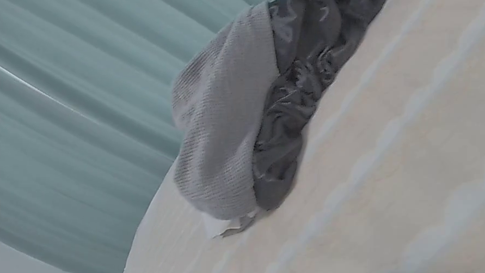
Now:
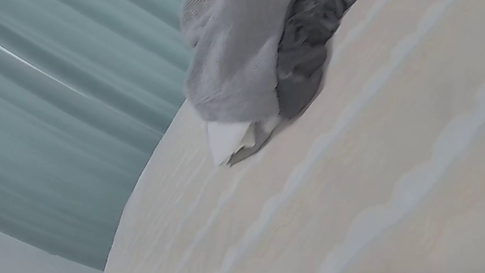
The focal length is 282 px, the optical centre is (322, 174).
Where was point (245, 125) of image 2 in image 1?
[227, 220]
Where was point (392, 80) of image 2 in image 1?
[349, 205]
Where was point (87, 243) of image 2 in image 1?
[101, 263]
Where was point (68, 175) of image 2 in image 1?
[81, 197]
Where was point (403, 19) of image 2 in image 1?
[367, 128]
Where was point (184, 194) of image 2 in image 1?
[186, 246]
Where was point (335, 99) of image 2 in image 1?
[304, 204]
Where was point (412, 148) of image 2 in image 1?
out of view
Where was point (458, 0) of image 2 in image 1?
[416, 122]
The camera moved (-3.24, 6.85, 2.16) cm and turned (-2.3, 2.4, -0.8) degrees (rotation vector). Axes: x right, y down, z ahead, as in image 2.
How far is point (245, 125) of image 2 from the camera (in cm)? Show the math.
Match in image 1: (227, 220)
Lens distortion: small
With the camera's turn undone = (227, 220) rotated by (2.3, -2.4, 0.8) degrees = (214, 208)
Disparity in y = 208 - 125 = 83 px
Pixels from centre = 208 - 174 = 34 px
Depth = (focal length * move down - pixels from centre * move ahead) / disparity = (282 * 6.85 - 34 * 2.16) / 83 = (1931.7 - 73.44) / 83 = 1858.26 / 83 = 22.4 cm
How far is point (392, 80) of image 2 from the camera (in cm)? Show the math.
Match in image 1: (349, 205)
Lens distortion: small
With the camera's turn undone = (349, 205) rotated by (2.3, -2.4, 0.8) degrees = (337, 194)
Disparity in y = 194 - 80 = 114 px
Pixels from centre = 194 - 174 = 20 px
Depth = (focal length * move down - pixels from centre * move ahead) / disparity = (282 * 6.85 - 20 * 2.16) / 114 = (1931.7 - 43.2) / 114 = 1888.5 / 114 = 16.6 cm
